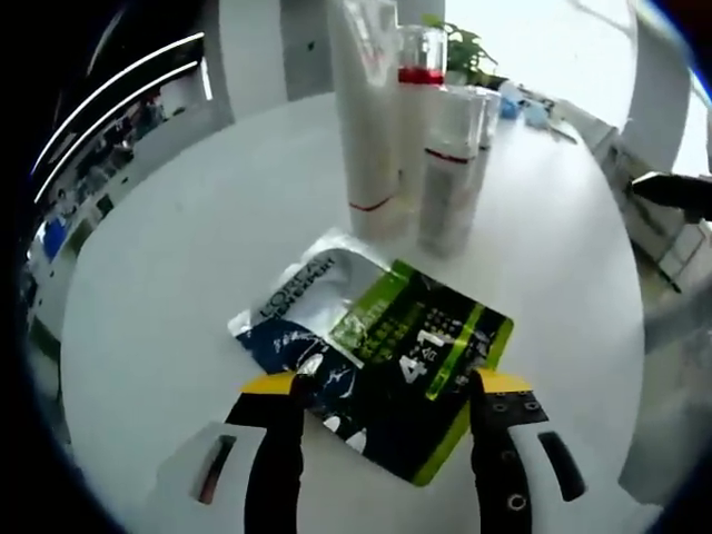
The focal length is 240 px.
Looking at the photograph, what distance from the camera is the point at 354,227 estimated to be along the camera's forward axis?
190mm

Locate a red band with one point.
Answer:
[421,77]

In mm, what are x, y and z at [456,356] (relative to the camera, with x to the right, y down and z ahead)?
(45, 49, 128)

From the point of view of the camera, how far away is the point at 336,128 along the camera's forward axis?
40.6cm

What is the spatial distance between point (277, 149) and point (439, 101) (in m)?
0.35

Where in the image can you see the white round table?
(167, 278)

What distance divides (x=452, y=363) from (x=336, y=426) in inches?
2.91

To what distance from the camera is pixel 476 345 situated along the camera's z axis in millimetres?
131

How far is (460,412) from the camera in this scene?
0.11 m

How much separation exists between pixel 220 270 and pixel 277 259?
0.192ft

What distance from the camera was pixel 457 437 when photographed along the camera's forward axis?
98 mm

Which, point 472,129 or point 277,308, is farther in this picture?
point 277,308

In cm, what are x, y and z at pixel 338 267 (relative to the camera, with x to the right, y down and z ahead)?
(-3.1, -0.5, 17.4)

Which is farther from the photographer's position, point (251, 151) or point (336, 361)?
point (251, 151)

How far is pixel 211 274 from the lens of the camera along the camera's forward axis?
0.17 meters

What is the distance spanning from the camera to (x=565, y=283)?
0.16m

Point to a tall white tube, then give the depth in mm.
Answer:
[367, 111], 113 mm

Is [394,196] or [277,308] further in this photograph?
[394,196]

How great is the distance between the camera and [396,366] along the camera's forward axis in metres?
0.13

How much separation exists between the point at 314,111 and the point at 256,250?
58.0 centimetres
